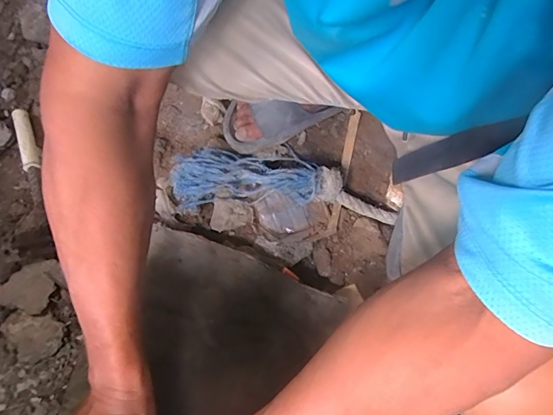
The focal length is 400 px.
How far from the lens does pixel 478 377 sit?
0.231 meters

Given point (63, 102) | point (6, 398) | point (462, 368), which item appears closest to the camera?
point (462, 368)

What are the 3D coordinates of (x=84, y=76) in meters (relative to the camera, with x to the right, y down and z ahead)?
(-0.129, -0.089, 0.274)

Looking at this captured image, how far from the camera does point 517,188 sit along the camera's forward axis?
192mm

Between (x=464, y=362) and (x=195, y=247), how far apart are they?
19.74 inches

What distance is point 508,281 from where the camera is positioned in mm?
210

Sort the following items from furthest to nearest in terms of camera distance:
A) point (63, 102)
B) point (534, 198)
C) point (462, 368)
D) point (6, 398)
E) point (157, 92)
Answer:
point (6, 398), point (157, 92), point (63, 102), point (462, 368), point (534, 198)

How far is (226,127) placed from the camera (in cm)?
72.7

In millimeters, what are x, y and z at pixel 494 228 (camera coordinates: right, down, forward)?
(114, 11, 208)

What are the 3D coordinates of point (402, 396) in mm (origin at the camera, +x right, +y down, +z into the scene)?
(81, 121, 256)

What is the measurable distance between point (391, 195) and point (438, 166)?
0.290m

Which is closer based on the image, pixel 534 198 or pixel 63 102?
pixel 534 198

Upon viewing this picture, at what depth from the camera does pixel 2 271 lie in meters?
0.648

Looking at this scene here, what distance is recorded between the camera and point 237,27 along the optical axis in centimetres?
36.3

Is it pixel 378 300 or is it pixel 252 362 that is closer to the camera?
pixel 378 300

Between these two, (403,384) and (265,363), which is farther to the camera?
(265,363)

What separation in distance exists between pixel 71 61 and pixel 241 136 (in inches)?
17.86

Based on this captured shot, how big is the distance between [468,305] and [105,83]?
277mm

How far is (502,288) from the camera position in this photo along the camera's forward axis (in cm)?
21.4

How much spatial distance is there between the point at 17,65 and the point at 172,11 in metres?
0.663

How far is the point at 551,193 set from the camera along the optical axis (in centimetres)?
17.5

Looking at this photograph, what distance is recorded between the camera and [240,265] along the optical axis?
668 millimetres

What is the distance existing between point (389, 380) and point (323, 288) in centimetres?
43.2
